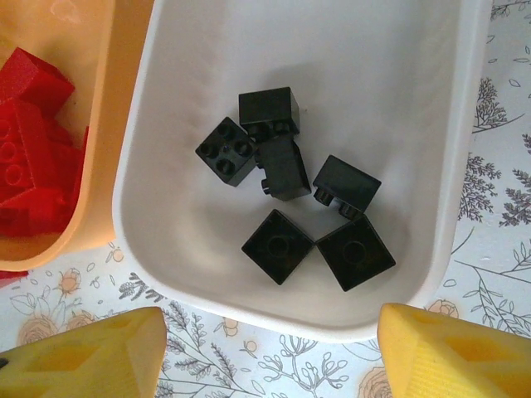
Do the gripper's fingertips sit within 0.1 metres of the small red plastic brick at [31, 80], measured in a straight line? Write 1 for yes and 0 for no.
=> 0
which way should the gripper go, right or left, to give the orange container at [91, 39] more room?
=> right
